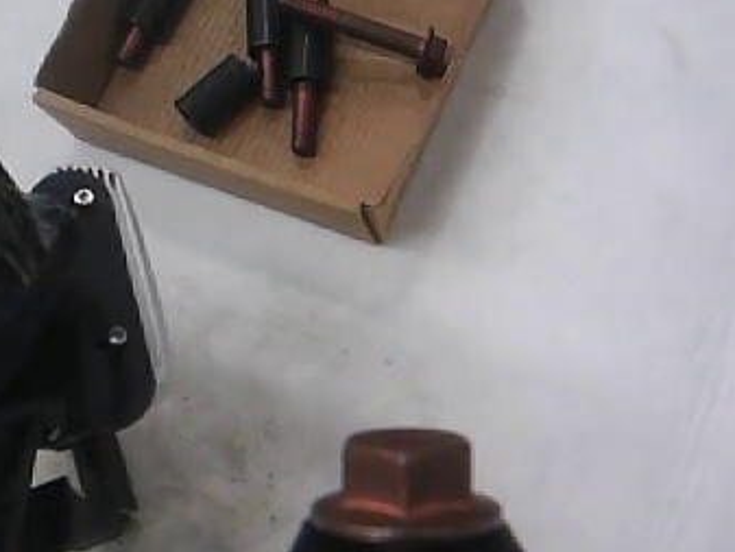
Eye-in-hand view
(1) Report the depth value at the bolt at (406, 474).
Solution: 109 mm
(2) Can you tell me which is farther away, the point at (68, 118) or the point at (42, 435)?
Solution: The point at (68, 118)
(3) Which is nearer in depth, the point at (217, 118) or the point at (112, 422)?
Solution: The point at (112, 422)
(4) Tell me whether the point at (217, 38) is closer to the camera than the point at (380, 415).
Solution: Nope
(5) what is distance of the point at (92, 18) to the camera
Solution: 471 mm
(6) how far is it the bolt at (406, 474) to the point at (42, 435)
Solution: 215 mm
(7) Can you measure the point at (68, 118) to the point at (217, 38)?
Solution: 79 mm
